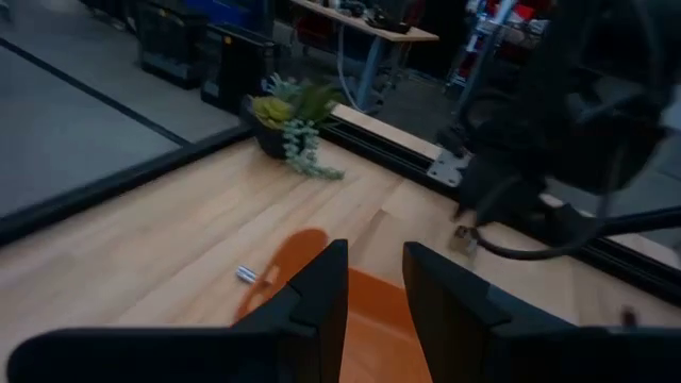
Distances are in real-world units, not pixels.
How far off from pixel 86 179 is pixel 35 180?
7.21 inches

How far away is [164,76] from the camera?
263.7cm

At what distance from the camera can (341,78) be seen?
2.942 meters

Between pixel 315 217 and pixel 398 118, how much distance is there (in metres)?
2.622

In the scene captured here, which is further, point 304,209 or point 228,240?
point 304,209

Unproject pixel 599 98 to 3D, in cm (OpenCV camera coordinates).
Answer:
(18.9, -7.1, 25.1)

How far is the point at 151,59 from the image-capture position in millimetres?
2625

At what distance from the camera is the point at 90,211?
0.367 meters

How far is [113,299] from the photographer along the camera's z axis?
295 mm

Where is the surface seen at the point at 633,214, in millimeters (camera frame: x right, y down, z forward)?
(402, 27, 471)

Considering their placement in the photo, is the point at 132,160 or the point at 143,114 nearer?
the point at 132,160

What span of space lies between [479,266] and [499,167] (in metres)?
0.180

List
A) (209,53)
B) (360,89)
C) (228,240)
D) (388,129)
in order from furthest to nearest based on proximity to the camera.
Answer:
1. (360,89)
2. (209,53)
3. (388,129)
4. (228,240)

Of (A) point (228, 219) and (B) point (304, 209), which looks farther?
(B) point (304, 209)

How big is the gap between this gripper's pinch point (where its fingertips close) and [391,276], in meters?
0.301

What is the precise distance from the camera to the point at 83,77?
2.334 metres

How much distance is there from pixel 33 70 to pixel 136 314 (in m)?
2.836

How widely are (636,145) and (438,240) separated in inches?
10.30

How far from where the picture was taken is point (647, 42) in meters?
0.256

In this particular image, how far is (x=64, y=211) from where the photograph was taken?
34.6 centimetres

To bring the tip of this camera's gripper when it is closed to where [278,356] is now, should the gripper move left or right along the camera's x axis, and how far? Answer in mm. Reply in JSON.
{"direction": "left", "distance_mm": 17}

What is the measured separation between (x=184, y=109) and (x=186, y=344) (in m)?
2.596

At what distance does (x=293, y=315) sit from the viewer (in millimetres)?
61

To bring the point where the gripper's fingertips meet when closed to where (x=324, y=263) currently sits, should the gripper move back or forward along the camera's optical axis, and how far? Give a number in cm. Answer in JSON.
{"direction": "back", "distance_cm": 2.3}

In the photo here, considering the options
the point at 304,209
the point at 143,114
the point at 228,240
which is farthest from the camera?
the point at 143,114

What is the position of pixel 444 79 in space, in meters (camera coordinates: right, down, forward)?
(1.034, -1.178, 3.502)

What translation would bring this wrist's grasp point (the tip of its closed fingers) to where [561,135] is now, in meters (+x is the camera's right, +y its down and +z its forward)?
(0.159, -0.065, 0.155)
